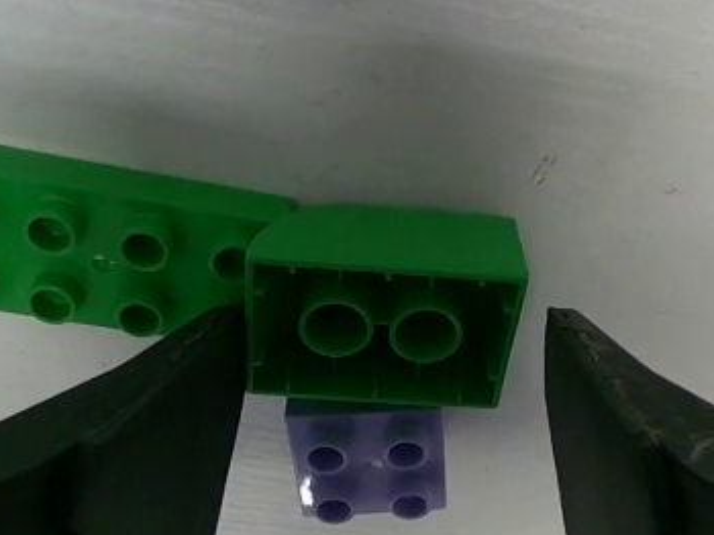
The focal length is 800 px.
Left/right direction to push the green brick seen at 54,237 to the lilac square brick seen at 366,460: right.
Sliding the lilac square brick seen at 366,460 over to the green brick seen at 54,237 would move it in the image in this vertical direction: up.
